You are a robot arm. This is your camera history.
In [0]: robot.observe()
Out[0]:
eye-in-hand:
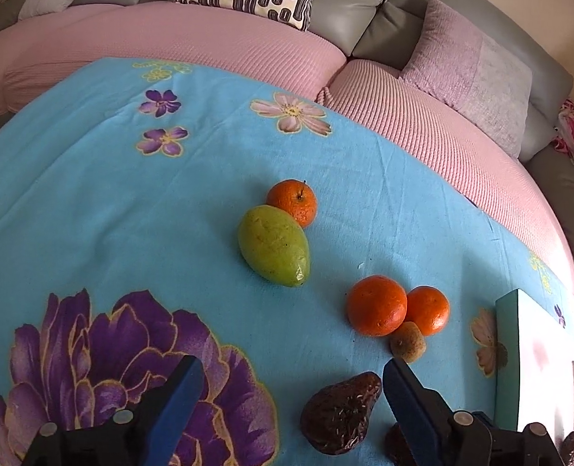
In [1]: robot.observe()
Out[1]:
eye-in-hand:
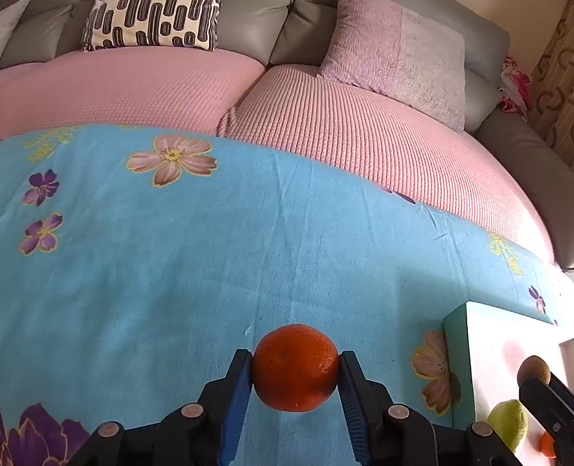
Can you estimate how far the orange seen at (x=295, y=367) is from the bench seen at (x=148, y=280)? 12.5 centimeters.
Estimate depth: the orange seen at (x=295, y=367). 9.9 centimeters.
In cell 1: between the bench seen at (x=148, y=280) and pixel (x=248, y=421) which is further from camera The bench seen at (x=148, y=280).
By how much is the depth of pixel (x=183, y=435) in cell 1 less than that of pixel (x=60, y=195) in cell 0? 9.8 centimeters.
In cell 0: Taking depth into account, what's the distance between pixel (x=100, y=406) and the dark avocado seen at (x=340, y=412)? 11.7 centimeters.
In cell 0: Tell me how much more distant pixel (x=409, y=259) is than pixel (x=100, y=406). 12.9 centimeters.
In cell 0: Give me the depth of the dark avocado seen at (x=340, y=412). 11.0 centimeters.
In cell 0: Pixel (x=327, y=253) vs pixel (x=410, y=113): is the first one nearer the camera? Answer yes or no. Yes.
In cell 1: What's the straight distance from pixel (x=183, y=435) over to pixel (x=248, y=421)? 9.1 centimeters.
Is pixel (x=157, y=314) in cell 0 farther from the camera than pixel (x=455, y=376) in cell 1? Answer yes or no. No.
